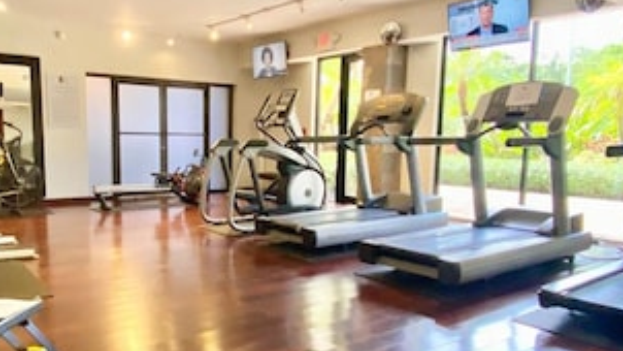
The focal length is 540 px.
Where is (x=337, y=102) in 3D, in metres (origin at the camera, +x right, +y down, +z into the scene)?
(0.38, -1.19, 9.13)

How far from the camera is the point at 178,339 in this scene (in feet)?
9.40

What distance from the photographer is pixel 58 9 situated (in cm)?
759

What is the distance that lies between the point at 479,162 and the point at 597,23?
2264 millimetres

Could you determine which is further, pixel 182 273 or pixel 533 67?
pixel 533 67

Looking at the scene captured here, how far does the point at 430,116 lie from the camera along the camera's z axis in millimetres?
7645

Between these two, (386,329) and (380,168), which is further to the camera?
(380,168)

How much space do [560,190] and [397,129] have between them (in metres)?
1.85

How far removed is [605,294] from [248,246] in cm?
310

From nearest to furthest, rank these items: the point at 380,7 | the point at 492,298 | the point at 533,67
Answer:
the point at 492,298
the point at 533,67
the point at 380,7

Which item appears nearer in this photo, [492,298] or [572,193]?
[492,298]

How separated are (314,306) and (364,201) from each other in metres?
2.88

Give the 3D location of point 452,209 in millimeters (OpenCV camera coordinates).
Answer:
(1902, 491, 7690)

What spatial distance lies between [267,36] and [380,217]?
203 inches

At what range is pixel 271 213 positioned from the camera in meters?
6.08

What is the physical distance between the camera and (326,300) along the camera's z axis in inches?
146

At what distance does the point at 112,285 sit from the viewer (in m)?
3.81

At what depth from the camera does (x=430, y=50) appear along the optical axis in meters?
7.68

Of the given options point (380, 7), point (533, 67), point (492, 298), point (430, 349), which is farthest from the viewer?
point (380, 7)

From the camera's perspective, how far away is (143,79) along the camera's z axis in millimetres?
9385

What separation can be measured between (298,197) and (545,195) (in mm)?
3046

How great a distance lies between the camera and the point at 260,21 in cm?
857

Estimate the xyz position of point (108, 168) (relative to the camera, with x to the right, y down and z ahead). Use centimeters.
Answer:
(-360, -12, 917)
